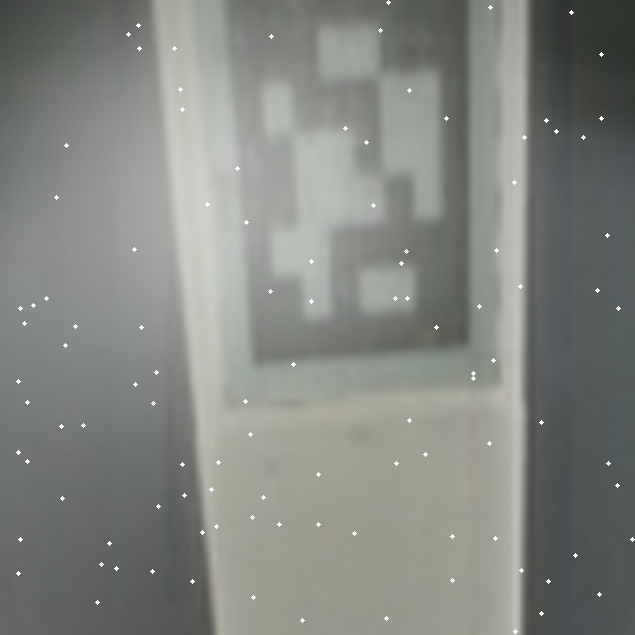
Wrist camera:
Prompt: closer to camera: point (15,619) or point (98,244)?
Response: point (15,619)

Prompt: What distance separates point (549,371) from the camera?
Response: 37 cm

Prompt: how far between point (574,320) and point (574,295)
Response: 1 cm

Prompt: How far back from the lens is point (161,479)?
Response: 37 cm

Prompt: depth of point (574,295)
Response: 39 cm

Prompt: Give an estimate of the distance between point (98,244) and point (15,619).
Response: 13 cm

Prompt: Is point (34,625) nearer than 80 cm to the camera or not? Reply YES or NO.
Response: YES

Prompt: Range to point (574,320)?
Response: 38 cm

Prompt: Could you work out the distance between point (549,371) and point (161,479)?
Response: 14 cm

